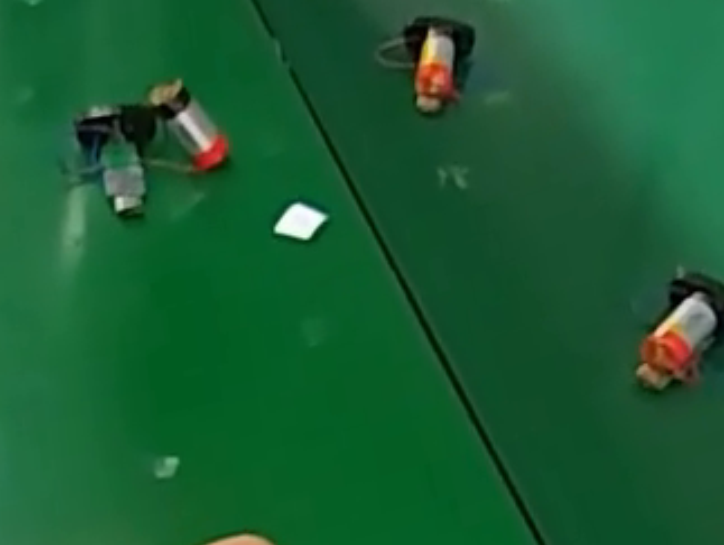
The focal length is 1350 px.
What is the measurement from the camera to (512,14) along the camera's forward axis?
0.674m

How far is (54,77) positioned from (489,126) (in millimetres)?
196

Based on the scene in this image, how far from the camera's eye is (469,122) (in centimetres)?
61.2

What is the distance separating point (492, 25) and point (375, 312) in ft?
0.653

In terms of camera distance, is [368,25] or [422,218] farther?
[368,25]

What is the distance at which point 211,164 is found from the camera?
1.826 feet

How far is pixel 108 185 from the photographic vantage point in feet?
1.764

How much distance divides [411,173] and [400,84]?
0.054m

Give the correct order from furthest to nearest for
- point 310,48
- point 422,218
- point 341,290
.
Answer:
point 310,48 → point 422,218 → point 341,290

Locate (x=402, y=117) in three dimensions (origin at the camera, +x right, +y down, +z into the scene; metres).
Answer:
(0.018, -0.070, 0.610)

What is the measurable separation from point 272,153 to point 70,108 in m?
0.091

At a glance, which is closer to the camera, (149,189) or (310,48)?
(149,189)

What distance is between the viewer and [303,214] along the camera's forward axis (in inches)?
21.42

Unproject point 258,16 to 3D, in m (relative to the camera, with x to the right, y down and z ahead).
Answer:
(-0.050, -0.124, 0.647)

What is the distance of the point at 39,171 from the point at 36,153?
10 millimetres

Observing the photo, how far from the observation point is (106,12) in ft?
2.040

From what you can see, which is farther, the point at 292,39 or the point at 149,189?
the point at 292,39

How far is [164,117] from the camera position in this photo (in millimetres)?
545

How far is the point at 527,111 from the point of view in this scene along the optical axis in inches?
24.56

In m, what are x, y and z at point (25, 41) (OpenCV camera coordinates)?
(-0.152, -0.104, 0.603)

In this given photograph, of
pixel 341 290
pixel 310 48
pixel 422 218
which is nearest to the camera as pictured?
pixel 341 290

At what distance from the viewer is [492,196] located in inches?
23.25

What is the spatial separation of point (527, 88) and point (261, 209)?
15.9cm
